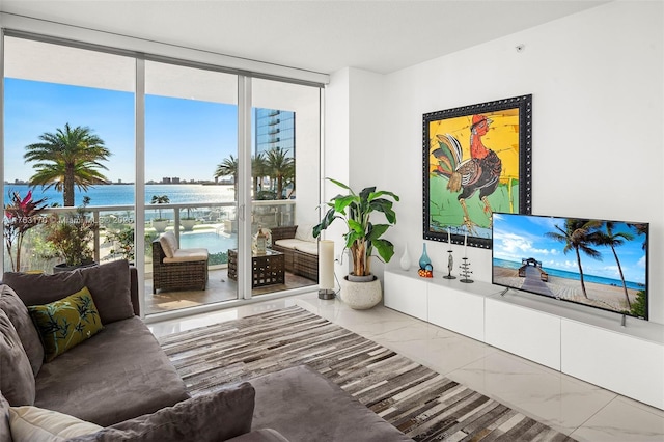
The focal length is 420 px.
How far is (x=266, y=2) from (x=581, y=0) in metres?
2.29

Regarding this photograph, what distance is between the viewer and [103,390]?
187 centimetres

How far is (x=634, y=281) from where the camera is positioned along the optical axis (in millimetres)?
2750

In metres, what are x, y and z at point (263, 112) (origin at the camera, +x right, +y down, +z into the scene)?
(-0.77, -1.22, 4.66)

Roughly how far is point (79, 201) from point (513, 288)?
3.86 m

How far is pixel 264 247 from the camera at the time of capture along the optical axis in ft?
15.7

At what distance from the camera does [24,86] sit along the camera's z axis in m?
3.47

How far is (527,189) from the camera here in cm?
358

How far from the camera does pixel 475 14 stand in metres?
3.26

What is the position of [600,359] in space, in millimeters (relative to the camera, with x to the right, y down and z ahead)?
(1776, 917, 2754)

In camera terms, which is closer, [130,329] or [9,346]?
[9,346]

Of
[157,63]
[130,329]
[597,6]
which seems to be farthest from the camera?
[157,63]

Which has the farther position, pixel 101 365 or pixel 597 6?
pixel 597 6

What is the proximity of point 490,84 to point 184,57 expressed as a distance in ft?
9.65

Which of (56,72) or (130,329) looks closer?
(130,329)

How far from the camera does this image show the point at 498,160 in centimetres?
379

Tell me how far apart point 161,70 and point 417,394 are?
3.70m

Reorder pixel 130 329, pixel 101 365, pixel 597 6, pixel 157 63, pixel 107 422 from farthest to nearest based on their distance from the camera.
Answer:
pixel 157 63 → pixel 597 6 → pixel 130 329 → pixel 101 365 → pixel 107 422

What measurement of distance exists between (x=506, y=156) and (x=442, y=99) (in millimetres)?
1005

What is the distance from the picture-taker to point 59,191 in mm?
3646

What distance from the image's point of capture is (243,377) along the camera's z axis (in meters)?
2.91

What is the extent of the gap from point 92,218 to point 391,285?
2998 mm

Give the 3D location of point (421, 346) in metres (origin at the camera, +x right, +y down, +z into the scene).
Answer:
(0.75, 1.05, 3.48)
